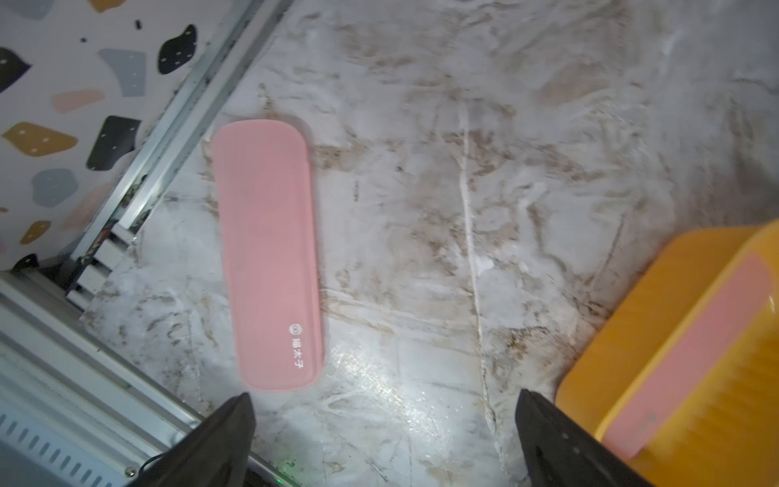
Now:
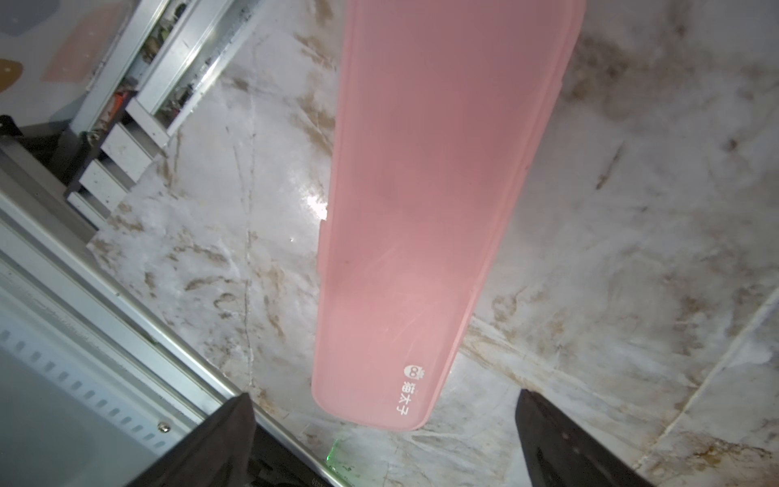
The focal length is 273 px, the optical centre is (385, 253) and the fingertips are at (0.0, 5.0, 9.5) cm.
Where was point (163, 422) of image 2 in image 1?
[130, 467]
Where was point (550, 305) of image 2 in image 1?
[366, 268]
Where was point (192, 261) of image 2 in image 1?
[151, 307]
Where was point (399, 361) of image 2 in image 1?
[285, 325]
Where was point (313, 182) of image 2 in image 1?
[218, 236]
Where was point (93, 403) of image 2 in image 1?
[67, 470]
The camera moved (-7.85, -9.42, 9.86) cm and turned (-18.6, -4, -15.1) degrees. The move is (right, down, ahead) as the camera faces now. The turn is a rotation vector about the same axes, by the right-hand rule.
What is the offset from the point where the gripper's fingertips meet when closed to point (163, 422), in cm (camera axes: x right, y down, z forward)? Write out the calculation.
Match in image 1: (130, 467)
Lens distortion: small
With the camera's turn undone = (130, 467) rotated by (18.6, 4, 15.1) degrees = (166, 289)
Disparity in y = 289 - 422 = -133 px
Pixels from centre = 289 - 253 = 36 px
Depth = (focal length * move down - pixels from centre * move ahead) / disparity = (273 * (-9.42) - 36 * 9.86) / (-133) = (-2571.66 - 354.96) / (-133) = -2926.62 / (-133) = 22.0 cm
Right of the camera ~ -17.9 cm
Down from the camera ~ 12.8 cm
From the fingertips = (right, down, depth) - fingertips = (-17.9, 12.8, 22.0) - (0.0, 5.0, 9.5) = (-17.9, 7.8, 12.5) cm
If I closed now, would that point be between the fingertips? no
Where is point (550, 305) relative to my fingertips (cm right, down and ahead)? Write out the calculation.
Match in image 1: (366, 268)
Lens distortion: small
With the camera's turn undone = (366, 268) rotated by (18.6, 4, 15.1) degrees = (393, 175)
Disparity in x = 393 - 550 = -157 px
Pixels from centre = 393 - 385 = 8 px
Depth = (focal length * move right - pixels from centre * move ahead) / disparity = (273 * (-7.85) - 8 * 9.86) / (-157) = (-2143.05 - 78.88) / (-157) = -2221.93 / (-157) = 14.2 cm
Right of the camera ~ 8.6 cm
Down from the camera ~ 2.5 cm
From the fingertips = (right, down, depth) - fingertips = (8.6, 2.5, 14.2) - (0.0, 5.0, 9.5) = (8.6, -2.5, 4.7) cm
If I closed now, would that point be between the fingertips? no
